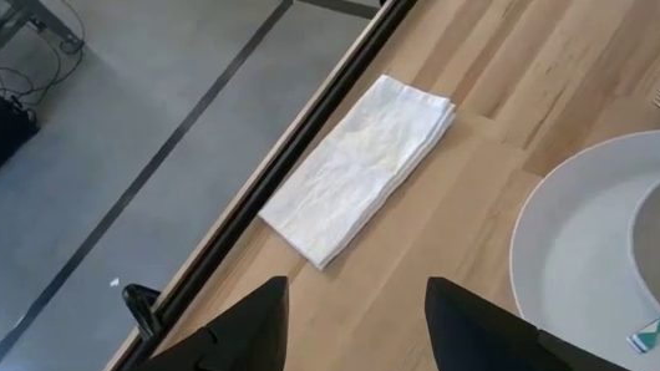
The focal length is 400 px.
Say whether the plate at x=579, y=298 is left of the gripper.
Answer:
no
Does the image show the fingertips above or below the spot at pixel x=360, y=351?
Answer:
above
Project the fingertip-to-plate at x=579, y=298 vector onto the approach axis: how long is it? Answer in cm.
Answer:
around 21.3cm
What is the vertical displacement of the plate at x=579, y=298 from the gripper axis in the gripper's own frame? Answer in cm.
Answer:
12.2cm down
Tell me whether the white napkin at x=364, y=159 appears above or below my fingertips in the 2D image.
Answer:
above
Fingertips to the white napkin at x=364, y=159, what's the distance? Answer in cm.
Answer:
around 37.3cm
